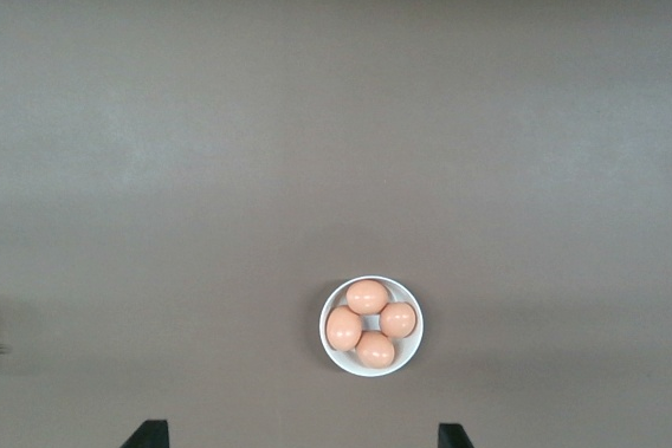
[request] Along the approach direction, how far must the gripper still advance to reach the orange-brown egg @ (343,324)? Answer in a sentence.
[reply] To be level with the orange-brown egg @ (343,324), the gripper must still advance 14.5 inches.
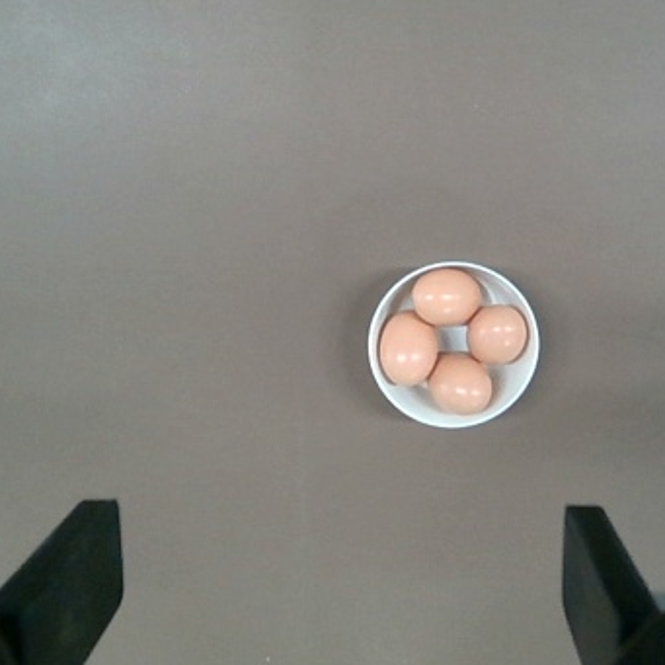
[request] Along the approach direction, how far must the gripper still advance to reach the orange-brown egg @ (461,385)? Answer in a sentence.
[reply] To be level with the orange-brown egg @ (461,385), the gripper must still advance 14.4 inches.
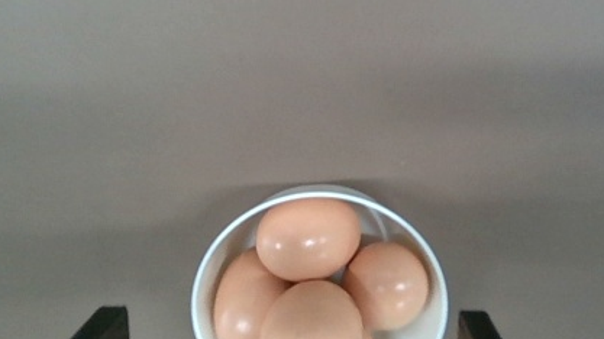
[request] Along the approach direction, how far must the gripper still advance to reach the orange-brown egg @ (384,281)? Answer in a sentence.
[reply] To be level with the orange-brown egg @ (384,281), the gripper must still advance 4.2 inches.
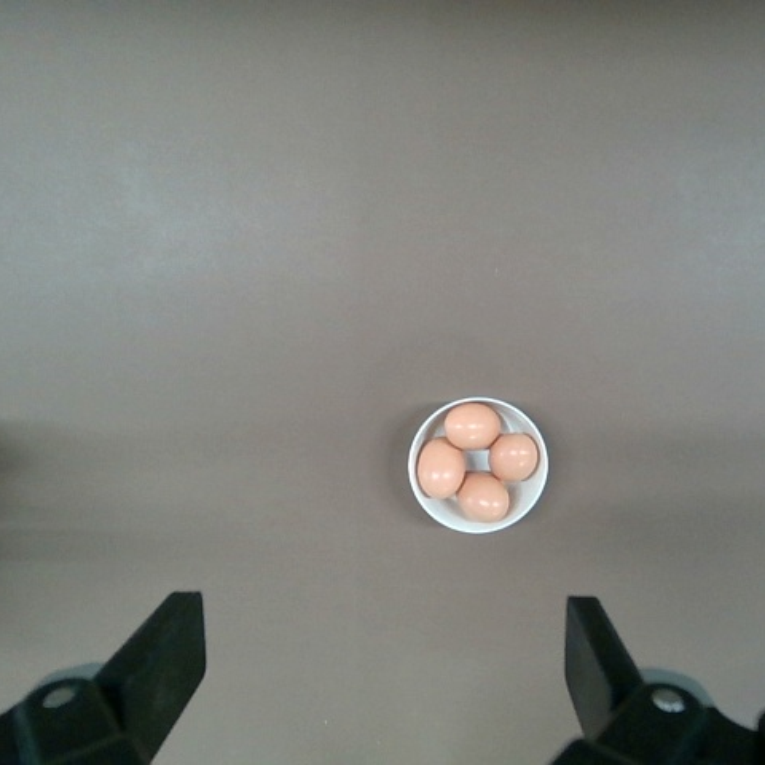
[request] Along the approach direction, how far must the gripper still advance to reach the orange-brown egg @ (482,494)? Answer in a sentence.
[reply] To be level with the orange-brown egg @ (482,494), the gripper must still advance 14.5 inches.
